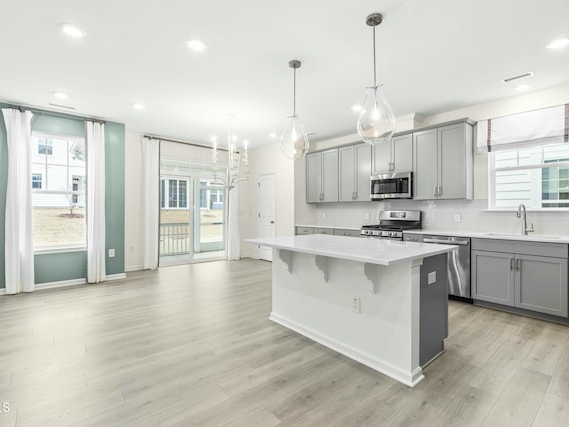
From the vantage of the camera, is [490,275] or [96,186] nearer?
[490,275]

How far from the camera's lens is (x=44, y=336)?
2978mm

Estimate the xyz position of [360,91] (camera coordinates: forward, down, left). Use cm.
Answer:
(388, -161, -101)

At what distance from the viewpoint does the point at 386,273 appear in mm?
2220

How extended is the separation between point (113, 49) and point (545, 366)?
15.3 feet

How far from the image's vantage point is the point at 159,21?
2493 millimetres

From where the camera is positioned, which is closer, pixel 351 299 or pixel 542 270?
pixel 351 299

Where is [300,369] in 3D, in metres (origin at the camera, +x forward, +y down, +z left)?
(2.29, 1.21, -0.13)

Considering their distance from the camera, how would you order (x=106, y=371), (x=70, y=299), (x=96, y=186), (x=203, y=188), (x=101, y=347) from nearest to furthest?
(x=106, y=371)
(x=101, y=347)
(x=70, y=299)
(x=96, y=186)
(x=203, y=188)

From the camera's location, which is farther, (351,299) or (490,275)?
(490,275)

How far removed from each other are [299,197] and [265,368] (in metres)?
4.54

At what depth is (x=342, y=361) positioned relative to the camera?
2403 millimetres

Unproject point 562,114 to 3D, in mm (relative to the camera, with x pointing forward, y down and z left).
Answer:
(3383, -1176, -3308)

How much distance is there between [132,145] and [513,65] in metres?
6.28

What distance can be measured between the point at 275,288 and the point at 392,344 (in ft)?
4.84

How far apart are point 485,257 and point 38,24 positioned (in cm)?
511

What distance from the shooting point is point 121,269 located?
5.52 metres

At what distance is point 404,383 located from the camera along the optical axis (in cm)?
206

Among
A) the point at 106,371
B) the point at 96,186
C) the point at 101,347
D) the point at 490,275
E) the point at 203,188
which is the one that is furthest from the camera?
the point at 203,188

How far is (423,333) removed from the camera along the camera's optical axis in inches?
87.0

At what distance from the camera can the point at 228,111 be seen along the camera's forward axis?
4695 mm

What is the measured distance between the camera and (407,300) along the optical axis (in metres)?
2.08

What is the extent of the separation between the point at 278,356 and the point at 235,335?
2.00 feet
